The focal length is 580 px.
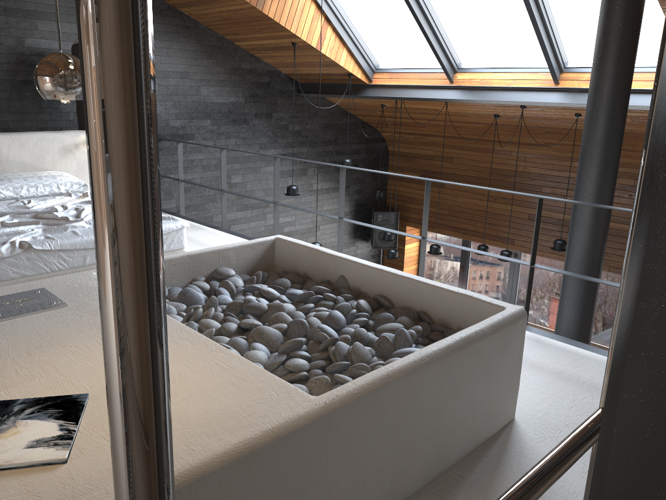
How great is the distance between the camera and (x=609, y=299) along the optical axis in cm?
864

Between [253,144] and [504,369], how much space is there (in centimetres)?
639

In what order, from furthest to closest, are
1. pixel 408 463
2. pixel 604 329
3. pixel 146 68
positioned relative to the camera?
pixel 604 329, pixel 408 463, pixel 146 68

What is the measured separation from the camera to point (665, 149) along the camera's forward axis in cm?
20

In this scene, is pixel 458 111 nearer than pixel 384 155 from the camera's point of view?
Yes

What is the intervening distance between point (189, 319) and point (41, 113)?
4.79m

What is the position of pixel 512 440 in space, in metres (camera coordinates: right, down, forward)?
(0.84, 0.89, 2.68)

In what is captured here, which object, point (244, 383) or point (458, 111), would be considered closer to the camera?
point (244, 383)

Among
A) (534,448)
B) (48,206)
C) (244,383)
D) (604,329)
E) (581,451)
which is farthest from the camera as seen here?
(604,329)

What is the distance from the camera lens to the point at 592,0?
17.1 ft

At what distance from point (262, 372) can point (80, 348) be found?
71 centimetres

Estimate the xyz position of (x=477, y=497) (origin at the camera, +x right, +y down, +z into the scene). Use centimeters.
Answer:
(57, 99, 229)

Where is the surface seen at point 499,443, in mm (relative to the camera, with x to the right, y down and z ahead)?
(764, 895, 2653)

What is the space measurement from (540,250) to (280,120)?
439 centimetres

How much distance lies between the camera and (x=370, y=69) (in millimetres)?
7754

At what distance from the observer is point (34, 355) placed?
6.88 ft

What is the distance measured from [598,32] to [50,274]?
402cm

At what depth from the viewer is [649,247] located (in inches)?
8.3

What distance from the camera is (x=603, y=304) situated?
8.70 meters

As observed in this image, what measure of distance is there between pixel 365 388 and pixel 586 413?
1568 mm

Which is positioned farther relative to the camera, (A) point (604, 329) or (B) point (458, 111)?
(A) point (604, 329)

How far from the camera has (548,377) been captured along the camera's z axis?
329 cm

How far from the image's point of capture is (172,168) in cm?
754
